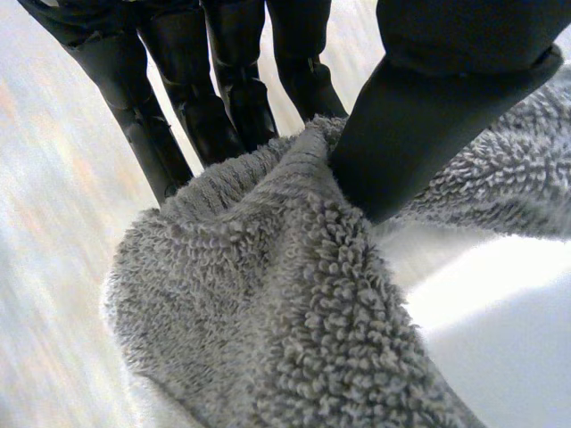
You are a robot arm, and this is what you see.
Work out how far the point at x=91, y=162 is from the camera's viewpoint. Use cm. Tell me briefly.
Relative to the camera, the point at x=91, y=162 sits at a depth of 52.2 cm.
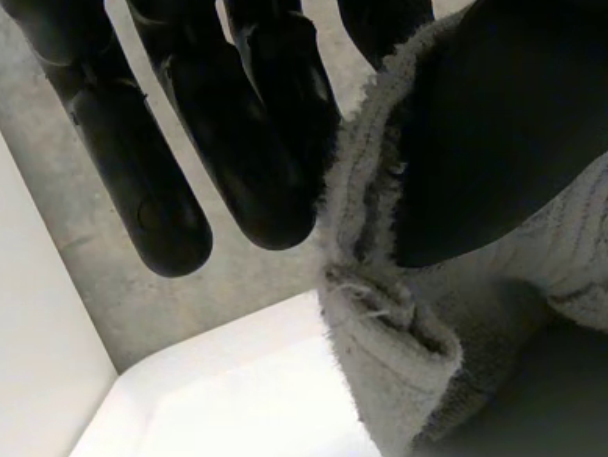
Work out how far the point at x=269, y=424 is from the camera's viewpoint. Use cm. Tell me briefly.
Relative to the camera, the point at x=269, y=424 sits at a depth of 39.8 cm.
